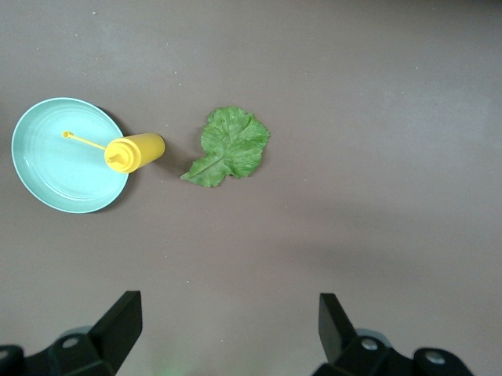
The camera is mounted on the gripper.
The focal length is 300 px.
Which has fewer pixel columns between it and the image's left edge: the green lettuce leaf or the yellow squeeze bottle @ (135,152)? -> The yellow squeeze bottle.
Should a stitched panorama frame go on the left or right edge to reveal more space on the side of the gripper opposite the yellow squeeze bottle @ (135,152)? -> Right.
